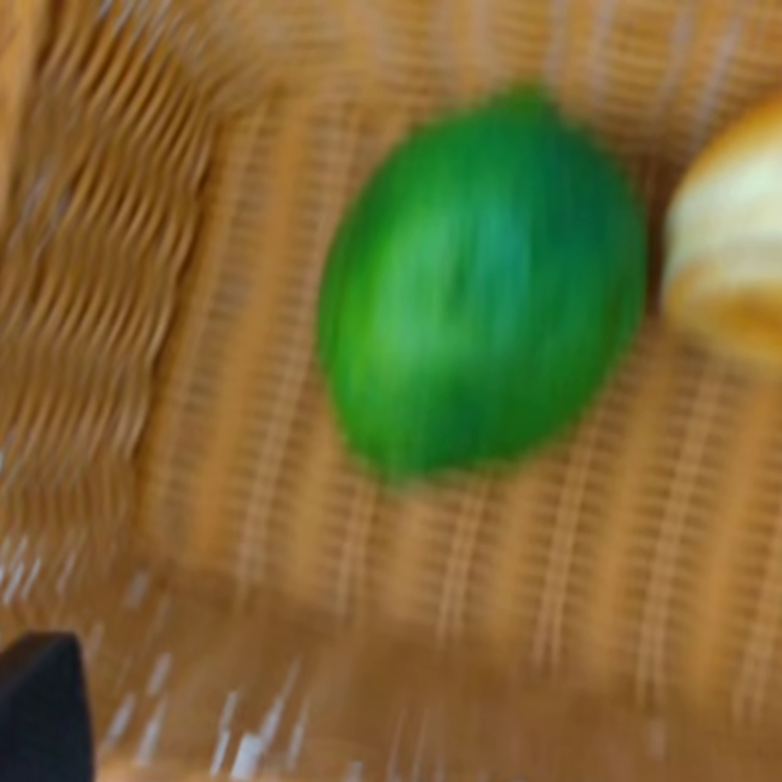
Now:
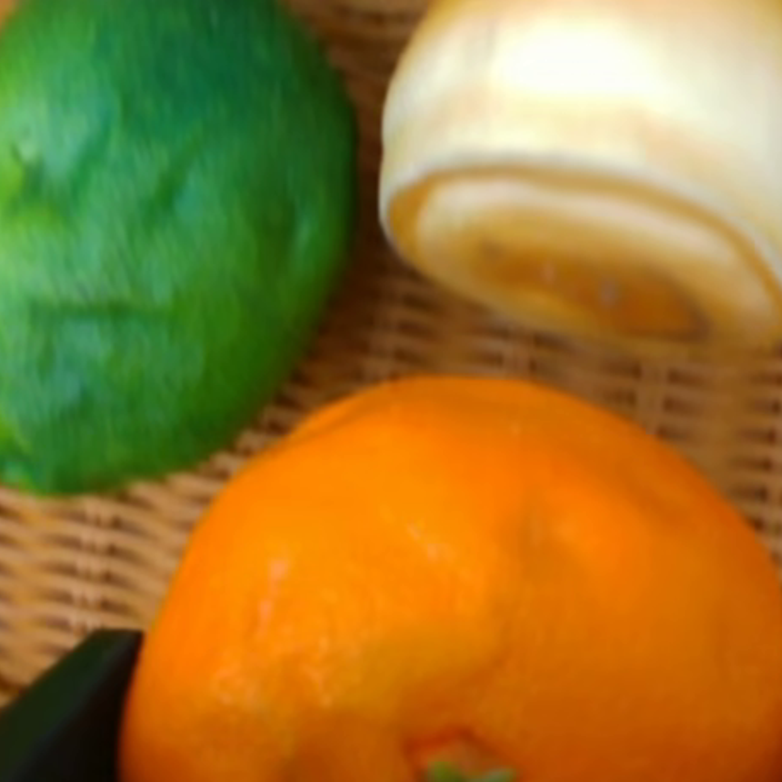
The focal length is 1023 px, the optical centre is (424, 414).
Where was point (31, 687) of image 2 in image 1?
on the gripper
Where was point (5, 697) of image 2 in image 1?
on the gripper
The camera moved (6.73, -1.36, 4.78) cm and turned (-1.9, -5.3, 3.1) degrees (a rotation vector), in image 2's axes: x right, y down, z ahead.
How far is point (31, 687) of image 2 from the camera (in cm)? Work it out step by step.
In image 1: it moves with the camera, so can't triangulate
Depth ≈ 10.7 cm
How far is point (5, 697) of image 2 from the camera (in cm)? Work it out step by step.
In image 1: it moves with the camera, so can't triangulate
Depth ≈ 10.0 cm
